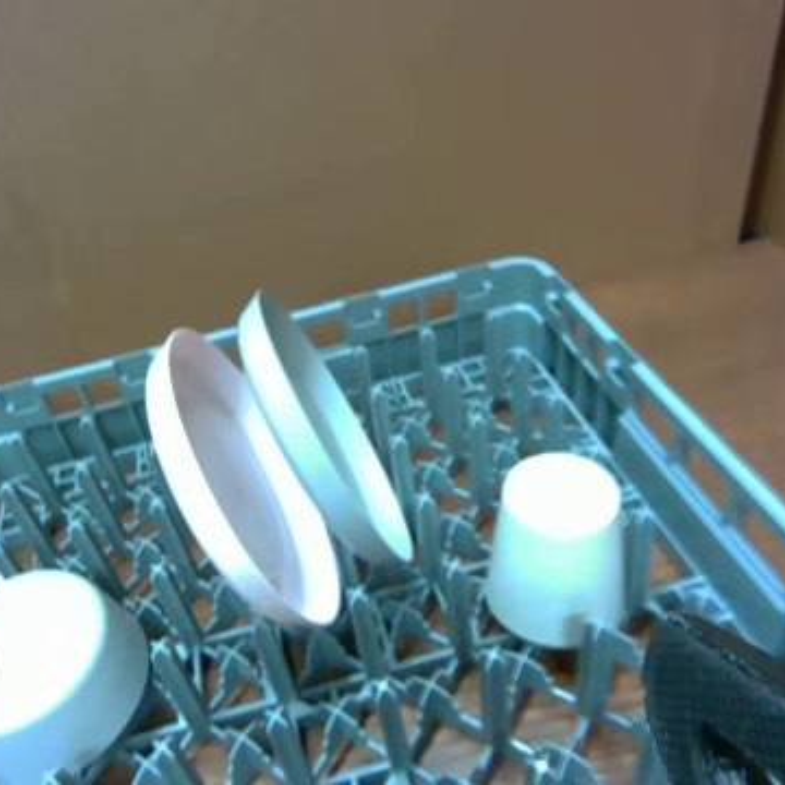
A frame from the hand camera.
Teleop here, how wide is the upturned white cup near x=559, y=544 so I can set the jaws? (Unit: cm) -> Approximately 6.6 cm.
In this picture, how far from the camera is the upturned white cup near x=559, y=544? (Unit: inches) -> Approximately 13.7 in.
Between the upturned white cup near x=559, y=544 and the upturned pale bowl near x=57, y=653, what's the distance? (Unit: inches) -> Approximately 10.2 in.
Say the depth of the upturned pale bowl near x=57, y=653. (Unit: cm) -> Approximately 36.3 cm.
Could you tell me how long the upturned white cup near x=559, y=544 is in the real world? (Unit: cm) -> Approximately 10.6 cm.
